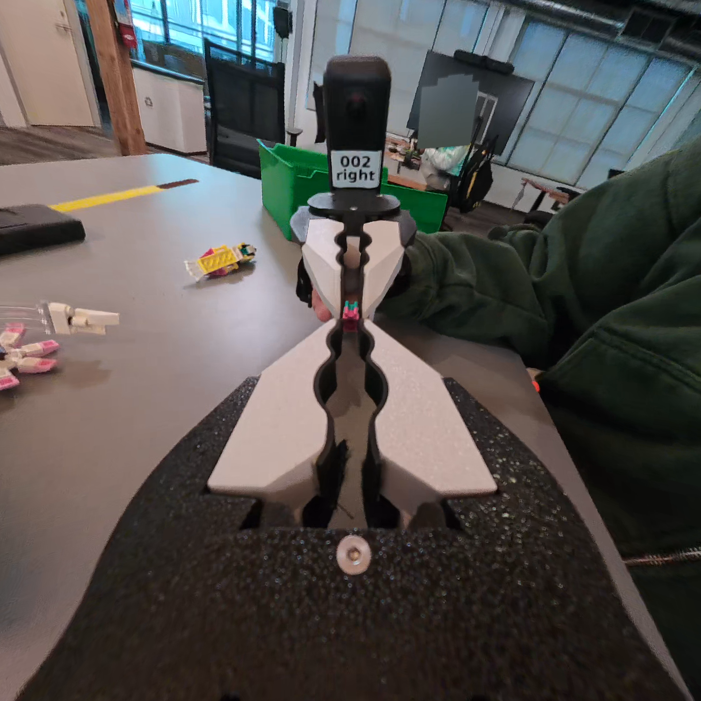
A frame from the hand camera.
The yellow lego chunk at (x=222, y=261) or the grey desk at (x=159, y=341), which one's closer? The grey desk
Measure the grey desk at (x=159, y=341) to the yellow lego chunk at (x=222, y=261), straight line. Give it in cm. 13.1 centimeters
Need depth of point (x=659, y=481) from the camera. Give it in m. 0.186 meters
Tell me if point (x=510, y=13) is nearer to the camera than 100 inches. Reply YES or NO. NO
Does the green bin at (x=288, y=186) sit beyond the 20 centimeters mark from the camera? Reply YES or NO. YES
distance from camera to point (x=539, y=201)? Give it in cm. 404.3 centimeters
